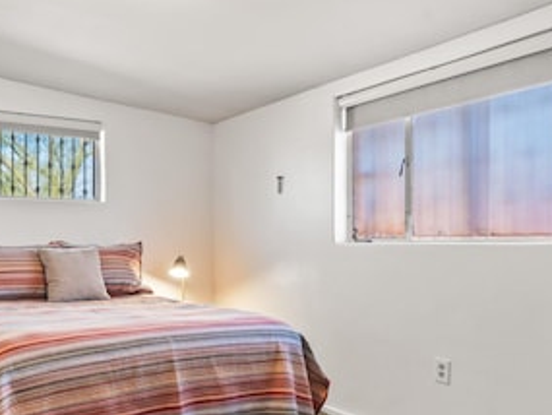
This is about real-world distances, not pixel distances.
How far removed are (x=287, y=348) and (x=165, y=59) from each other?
6.22ft

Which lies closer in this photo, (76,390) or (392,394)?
(76,390)

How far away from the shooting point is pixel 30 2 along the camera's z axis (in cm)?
261

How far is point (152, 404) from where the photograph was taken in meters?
2.14

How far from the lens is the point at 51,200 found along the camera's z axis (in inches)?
152

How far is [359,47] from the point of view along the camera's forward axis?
3.21 meters

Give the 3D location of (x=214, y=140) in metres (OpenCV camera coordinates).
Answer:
(-0.57, -0.58, 4.83)

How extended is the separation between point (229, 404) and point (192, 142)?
279 centimetres

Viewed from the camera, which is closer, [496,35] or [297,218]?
[496,35]

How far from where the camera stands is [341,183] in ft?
12.2

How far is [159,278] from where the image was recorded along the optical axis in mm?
4436

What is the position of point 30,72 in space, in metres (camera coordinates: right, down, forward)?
(-1.70, -0.94, 3.58)

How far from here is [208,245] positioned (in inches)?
187

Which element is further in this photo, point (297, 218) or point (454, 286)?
point (297, 218)

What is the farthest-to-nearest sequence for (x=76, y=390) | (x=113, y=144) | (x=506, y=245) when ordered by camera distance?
(x=113, y=144) > (x=506, y=245) > (x=76, y=390)

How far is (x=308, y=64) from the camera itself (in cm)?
346

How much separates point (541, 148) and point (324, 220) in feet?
4.13

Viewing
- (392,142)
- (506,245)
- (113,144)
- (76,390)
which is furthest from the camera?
(113,144)

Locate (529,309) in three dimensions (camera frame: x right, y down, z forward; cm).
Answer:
(106, 46, 274)

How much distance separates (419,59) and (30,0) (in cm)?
207

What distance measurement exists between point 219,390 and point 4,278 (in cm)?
175

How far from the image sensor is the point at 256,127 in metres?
4.35

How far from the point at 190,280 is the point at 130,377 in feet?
8.14
